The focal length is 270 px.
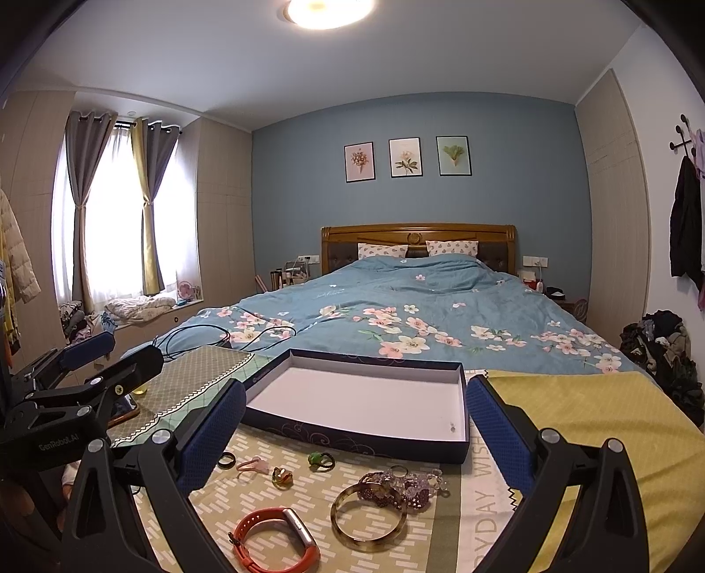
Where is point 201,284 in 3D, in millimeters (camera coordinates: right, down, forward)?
(-1466, -207, 2309)

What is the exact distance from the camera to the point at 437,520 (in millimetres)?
165

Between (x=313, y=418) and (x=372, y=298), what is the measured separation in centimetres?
83.3

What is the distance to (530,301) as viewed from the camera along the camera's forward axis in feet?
3.704

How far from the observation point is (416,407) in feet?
1.111

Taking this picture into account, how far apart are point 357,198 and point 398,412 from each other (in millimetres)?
2437

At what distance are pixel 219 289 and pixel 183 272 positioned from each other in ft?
1.412

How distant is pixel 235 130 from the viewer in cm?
240.4

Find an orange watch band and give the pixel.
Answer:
(275,540)

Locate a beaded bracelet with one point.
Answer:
(403,485)

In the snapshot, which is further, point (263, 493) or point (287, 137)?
point (287, 137)

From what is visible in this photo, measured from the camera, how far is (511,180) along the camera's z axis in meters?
1.933

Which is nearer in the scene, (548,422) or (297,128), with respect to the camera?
(548,422)

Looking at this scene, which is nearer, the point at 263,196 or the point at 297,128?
the point at 297,128

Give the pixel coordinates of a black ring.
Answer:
(226, 460)

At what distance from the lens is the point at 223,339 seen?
83.8 cm

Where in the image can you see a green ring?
(320, 460)

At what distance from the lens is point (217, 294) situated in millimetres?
2512

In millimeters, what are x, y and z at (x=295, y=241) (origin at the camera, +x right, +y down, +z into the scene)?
(-621, -685, 2794)

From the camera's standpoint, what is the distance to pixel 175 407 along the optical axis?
32.1 centimetres

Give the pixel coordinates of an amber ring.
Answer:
(282,477)

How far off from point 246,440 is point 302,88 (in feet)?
8.911

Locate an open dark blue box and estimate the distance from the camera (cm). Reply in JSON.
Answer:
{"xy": [352, 434], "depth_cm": 25.4}
